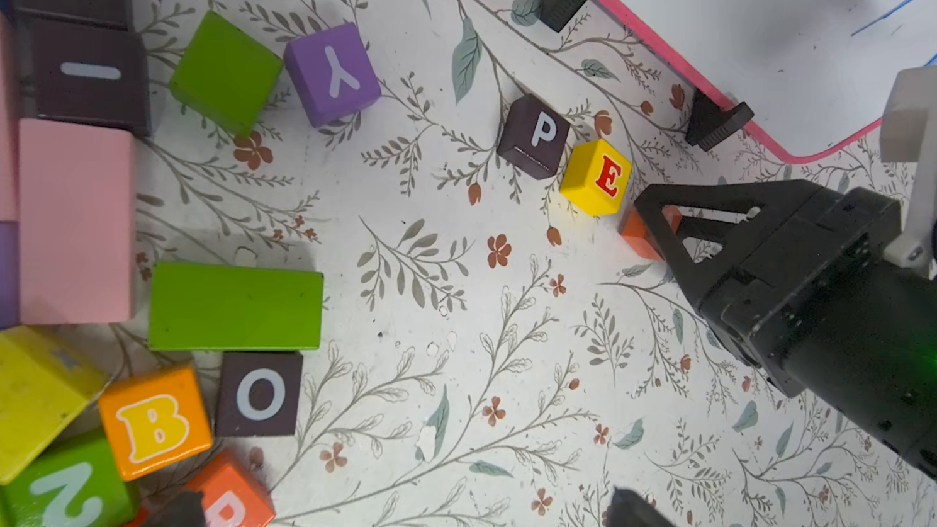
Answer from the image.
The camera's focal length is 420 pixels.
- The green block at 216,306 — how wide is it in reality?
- A grasp on the green block at 216,306 requires a jaw opening of about 3 centimetres.
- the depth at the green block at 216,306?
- The camera is separated from the green block at 216,306 by 16 centimetres.
